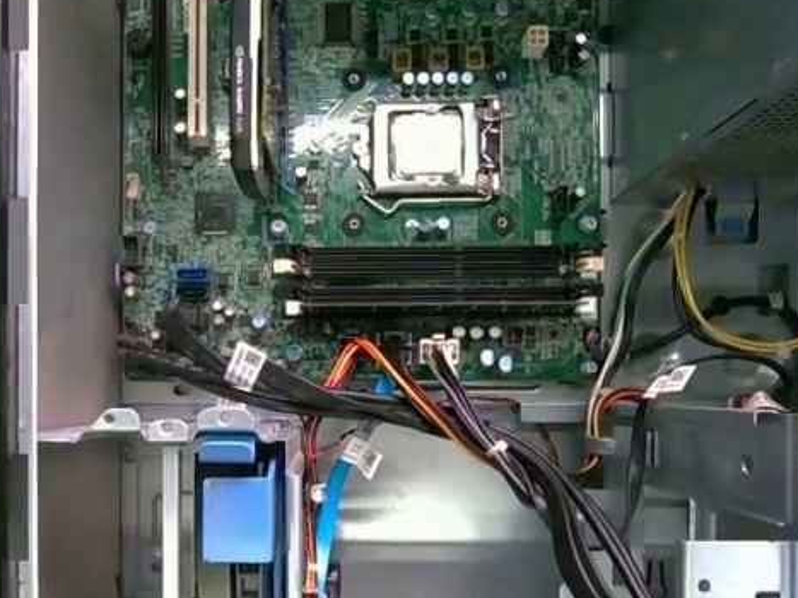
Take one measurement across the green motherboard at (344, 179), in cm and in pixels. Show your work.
Real size ≈ 24.2 cm
Opposite edges: (125, 179), (598, 179)
Size in the image = 598 - 125 = 473 px
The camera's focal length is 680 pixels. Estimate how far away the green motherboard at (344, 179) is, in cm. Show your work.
Distance = focal length · real size / size in the image = 680 · 24.2 / 473 = 34.8 cm
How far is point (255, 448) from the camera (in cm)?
21.2
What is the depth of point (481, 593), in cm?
36.0
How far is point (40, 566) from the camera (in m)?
0.256
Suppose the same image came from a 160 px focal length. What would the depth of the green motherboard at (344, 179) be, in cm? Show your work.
Distance = focal length · real size / size in the image = 160 · 24.2 / 473 = 8.2 cm
